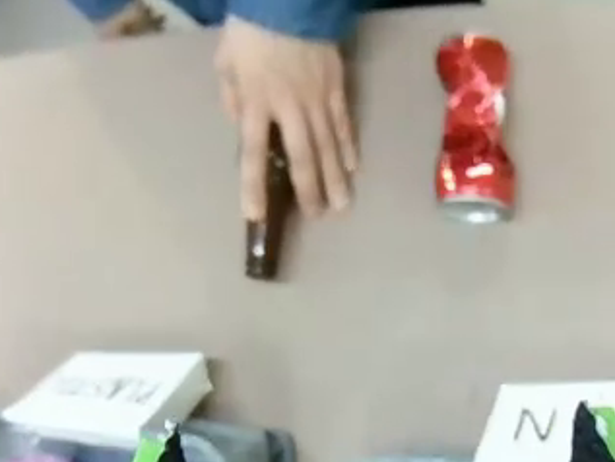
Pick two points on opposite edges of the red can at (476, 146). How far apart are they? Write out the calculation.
Actual span ≈ 13.3 cm
Opposite edges: (476, 35), (476, 222)
Apparent span = 222 - 35 = 187 px
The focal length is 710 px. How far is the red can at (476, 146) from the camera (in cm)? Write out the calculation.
Depth = focal length × actual span / apparent span = 710 × 13.3 / 187 = 50.5 cm
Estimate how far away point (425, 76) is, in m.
0.539
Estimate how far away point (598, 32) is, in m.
0.501
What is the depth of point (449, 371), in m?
0.487
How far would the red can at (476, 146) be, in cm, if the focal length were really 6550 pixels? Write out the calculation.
Depth = focal length × actual span / apparent span = 6550 × 13.3 / 187 = 465.9 cm
